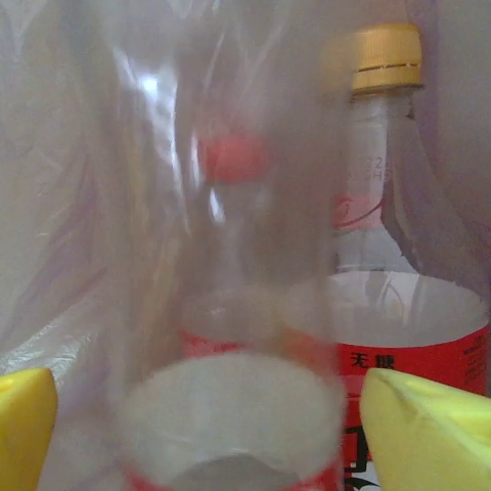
Before grasping the bottle seen at (408, 283), what lateral and vertical alignment move is needed in inches?
right: 2.4, then up: 0.3

What is the depth gap between the gripper fingertips and the bottle seen at (408, 283), along the approach direction only in inches? Leave out the unit.
1.4

